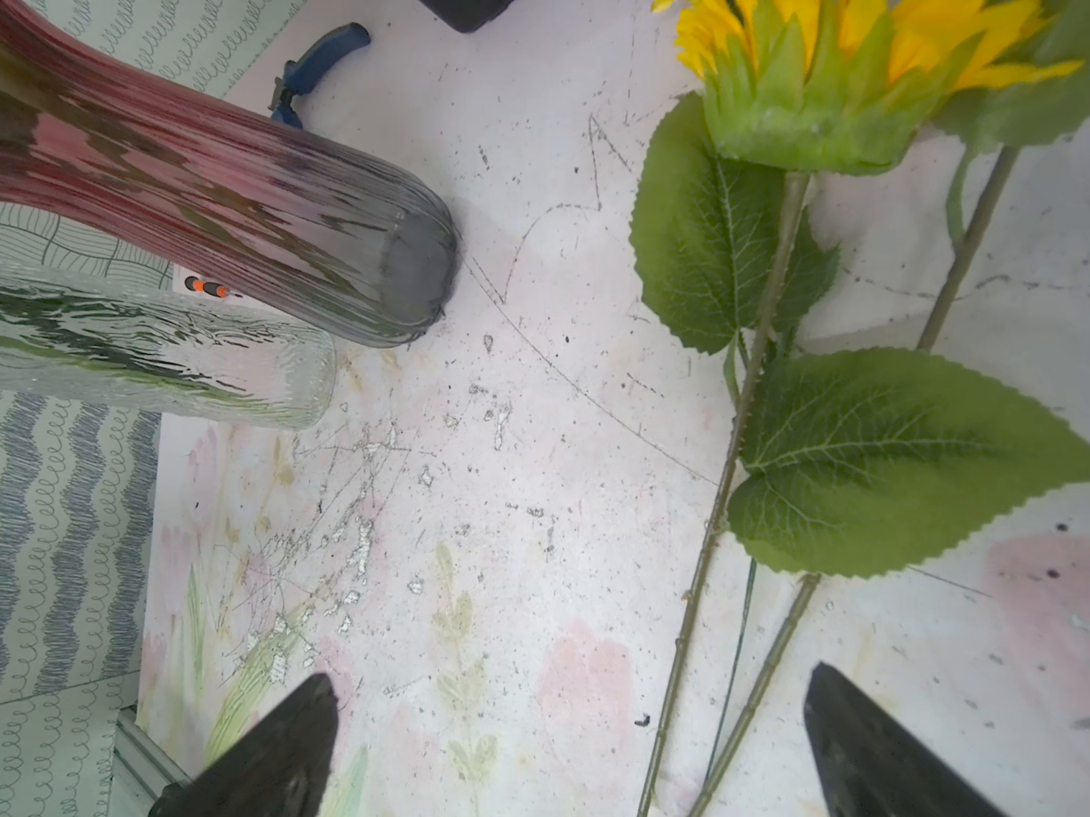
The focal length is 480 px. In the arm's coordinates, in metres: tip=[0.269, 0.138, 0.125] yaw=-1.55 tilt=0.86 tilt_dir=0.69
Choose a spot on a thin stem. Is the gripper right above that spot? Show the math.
Thin stem: pixel (771, 291)
Spot straight below the gripper: (740, 610)
Error right in the picture ≈ 0.025 m
Error up in the picture ≈ 0.102 m
Picture right, in the arm's axes = (cos(yaw), sin(yaw)) = (cos(-1.55), sin(-1.55)) = (0.021, -1.000)
Picture up, in the arm's axes = (-sin(yaw), cos(yaw)) = (1.000, 0.021)
Move = error right · picture right + error up · picture up = 0.025 · (0.021, -1.000) + 0.102 · (1.000, 0.021) = (0.103, -0.023) m
Goal = tip + move = (0.269, 0.138) + (0.103, -0.023) = (0.372, 0.115) m
Length of the move = √(0.103² + (-0.023)²) = 0.106 m
Lined up (within 0.02 m)? 0.106 ≥ 0.02, so no
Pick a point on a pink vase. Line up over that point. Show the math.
Pink vase: pixel (19, 118)
Spot straight below the gripper: (740, 610)
Error right in the picture ≈ -0.177 m
Error up in the picture ≈ 0.154 m
Picture right, in the arm's axes = (cos(yaw), sin(yaw)) = (cos(-1.55), sin(-1.55)) = (0.021, -1.000)
Picture up, in the arm's axes = (-sin(yaw), cos(yaw)) = (1.000, 0.021)
Move = error right · picture right + error up · picture up = -0.177 · (0.021, -1.000) + 0.154 · (1.000, 0.021) = (0.150, 0.180) m
Goal = tip + move = (0.269, 0.138) + (0.150, 0.180) = (0.419, 0.318) m
Length of the move = √(0.150² + 0.180²) = 0.234 m
Lined up before moving (within 0.02 m)? 0.234 ≥ 0.02, so no
